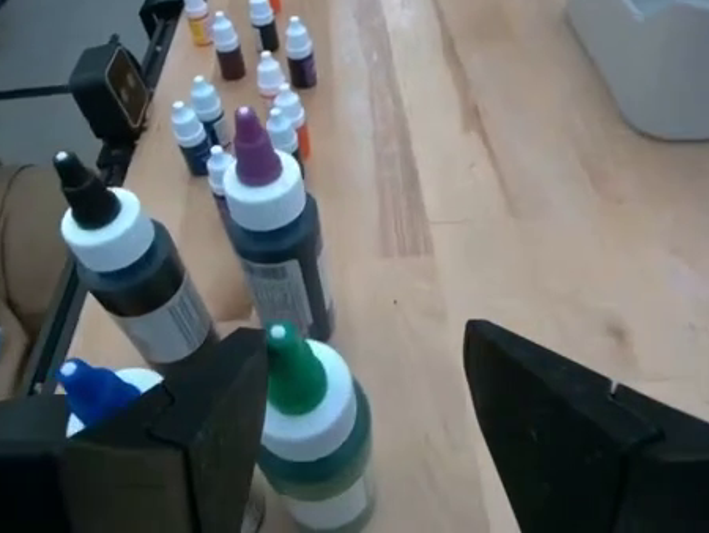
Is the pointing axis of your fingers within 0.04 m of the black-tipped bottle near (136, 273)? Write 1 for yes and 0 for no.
0
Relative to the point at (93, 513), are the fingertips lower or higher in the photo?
higher
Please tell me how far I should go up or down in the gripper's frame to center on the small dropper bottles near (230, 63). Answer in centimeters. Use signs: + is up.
5.4
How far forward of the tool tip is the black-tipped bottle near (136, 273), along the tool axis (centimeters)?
6.7
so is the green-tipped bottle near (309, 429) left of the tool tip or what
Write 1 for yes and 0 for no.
1
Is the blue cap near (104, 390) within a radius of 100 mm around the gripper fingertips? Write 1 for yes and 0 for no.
1
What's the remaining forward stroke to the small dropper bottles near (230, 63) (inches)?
12.2
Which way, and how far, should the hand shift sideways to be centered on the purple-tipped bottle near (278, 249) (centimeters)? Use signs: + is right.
-2.5
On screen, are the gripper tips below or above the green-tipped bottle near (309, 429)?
above
